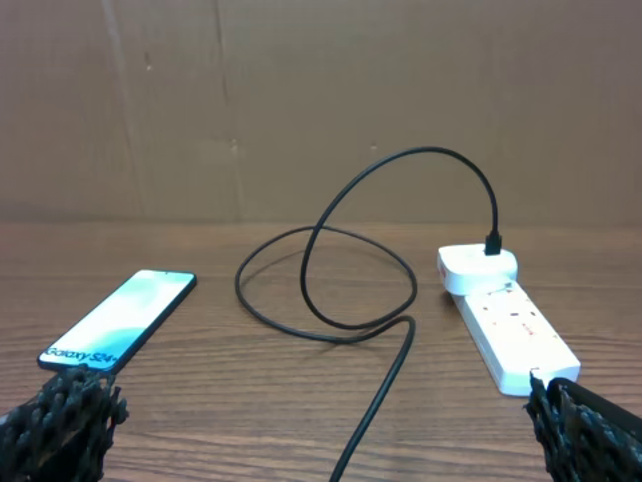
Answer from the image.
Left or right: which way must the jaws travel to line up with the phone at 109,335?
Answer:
left
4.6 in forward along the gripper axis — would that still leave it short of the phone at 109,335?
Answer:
yes
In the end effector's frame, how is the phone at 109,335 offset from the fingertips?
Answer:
8.1 in left, then 6.8 in down, then 9.8 in forward
